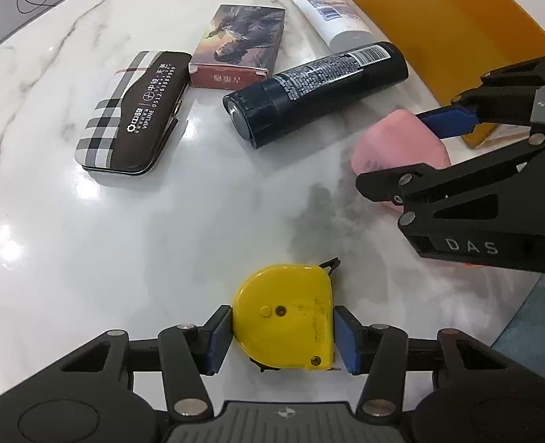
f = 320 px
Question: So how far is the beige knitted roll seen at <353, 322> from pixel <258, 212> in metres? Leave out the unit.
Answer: no beige knitted roll in view

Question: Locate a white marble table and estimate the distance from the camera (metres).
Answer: <113, 230>, 0.181 m

